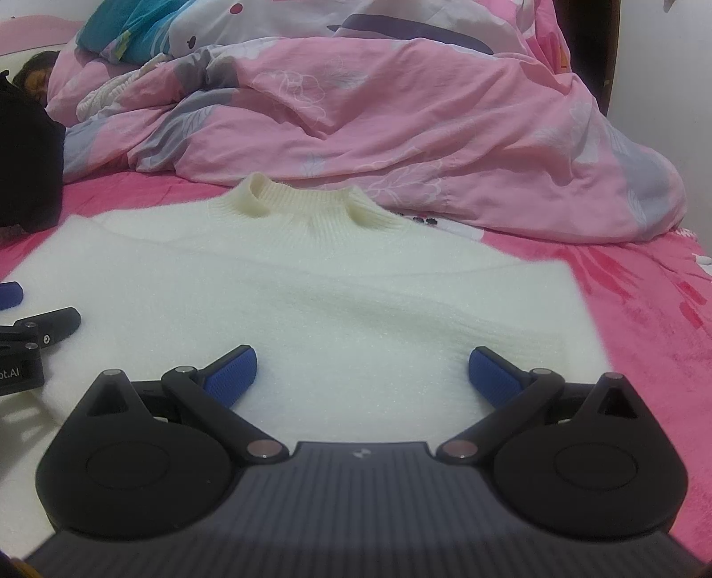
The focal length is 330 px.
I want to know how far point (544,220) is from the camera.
12.3 inches
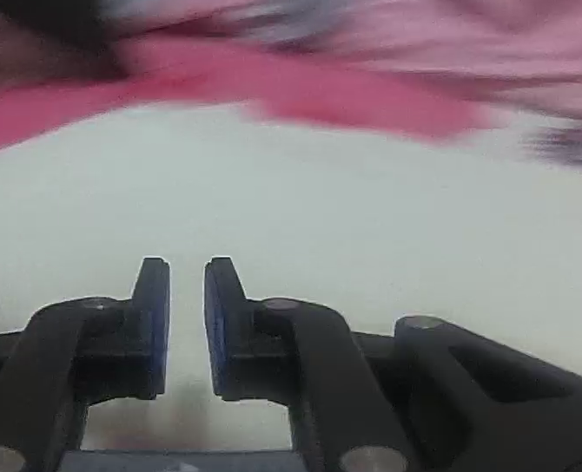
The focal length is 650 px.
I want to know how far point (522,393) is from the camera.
3.1 inches
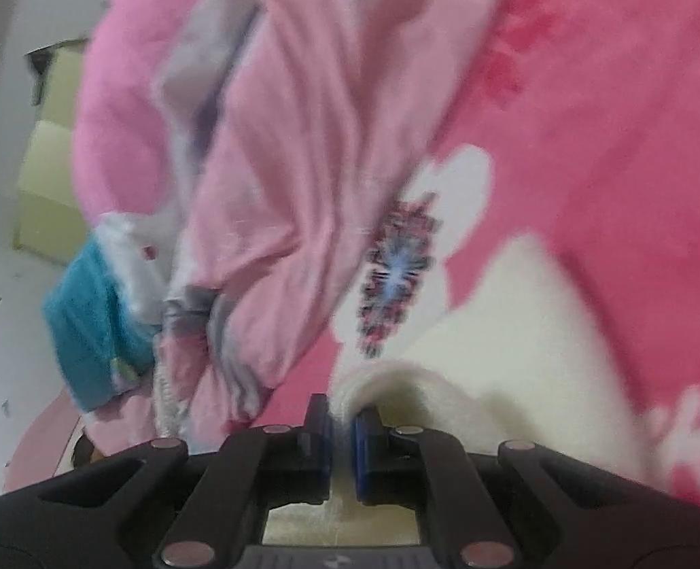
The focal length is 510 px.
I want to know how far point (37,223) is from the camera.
88.6 inches
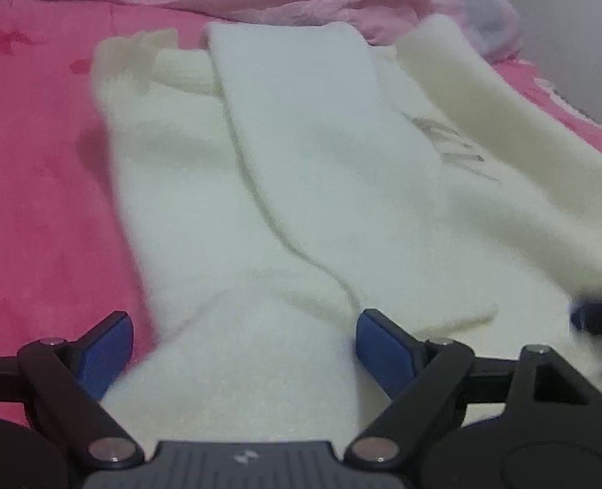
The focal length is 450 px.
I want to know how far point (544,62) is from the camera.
57.0 inches
